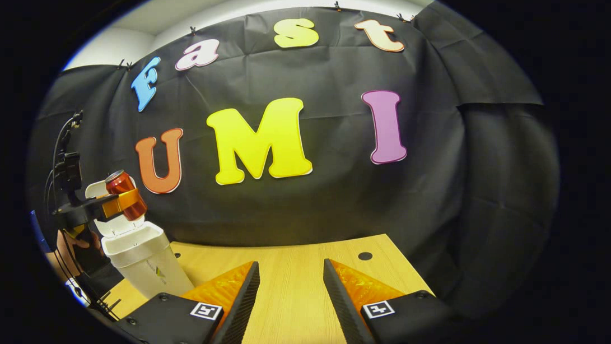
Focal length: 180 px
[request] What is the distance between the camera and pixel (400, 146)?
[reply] ~610 mm
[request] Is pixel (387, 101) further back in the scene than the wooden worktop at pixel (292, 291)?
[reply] yes
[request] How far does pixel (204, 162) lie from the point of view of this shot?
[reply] ~607 mm
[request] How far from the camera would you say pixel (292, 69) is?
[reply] ~576 mm
